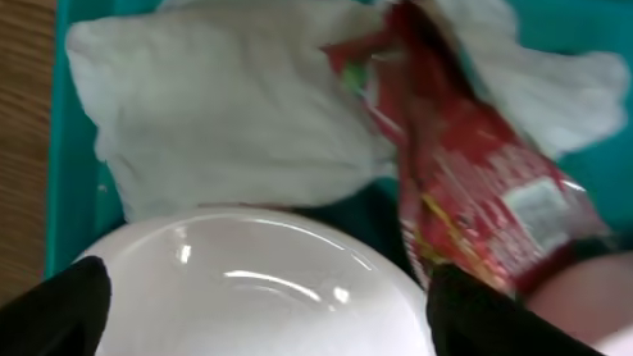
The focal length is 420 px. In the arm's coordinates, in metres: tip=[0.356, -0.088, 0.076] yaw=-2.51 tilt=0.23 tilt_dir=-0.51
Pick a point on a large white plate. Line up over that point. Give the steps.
Large white plate: at (250, 286)
Where the gripper would land: (285, 180)
Offset right in the picture ~ -0.013 m
Offset up in the picture ~ -0.049 m
Picture right, in the arm's axes = (cos(yaw), sin(yaw)) = (cos(-2.51), sin(-2.51)) = (-0.807, -0.590)
Picture up, in the arm's axes = (-sin(yaw), cos(yaw)) = (0.590, -0.807)
Move = offset right * picture right + offset up * picture up = -0.013 * (-0.807, -0.590) + (-0.049) * (0.590, -0.807) = (-0.018, 0.047) m
New position = tip + move = (0.356, -0.088) + (-0.018, 0.047) = (0.338, -0.041) m
Length of the move = sqrt((-0.018)**2 + 0.047**2) = 0.050 m
Lined up to begin with (within 0.02 m)? 0.050 >= 0.02, so no
